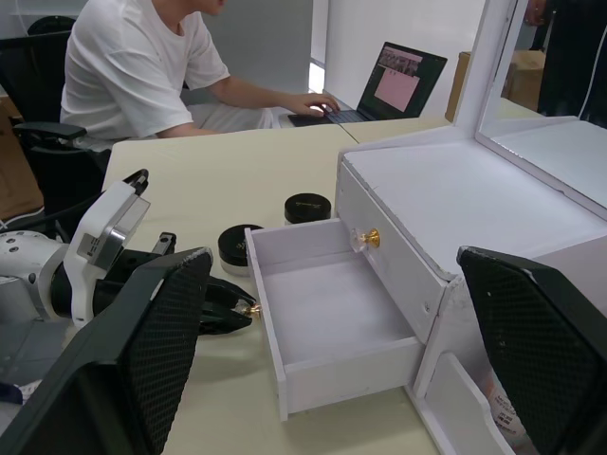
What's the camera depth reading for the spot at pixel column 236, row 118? about 112.6 cm
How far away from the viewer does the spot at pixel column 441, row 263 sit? about 19.7 cm
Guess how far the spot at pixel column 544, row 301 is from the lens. about 6.9 cm
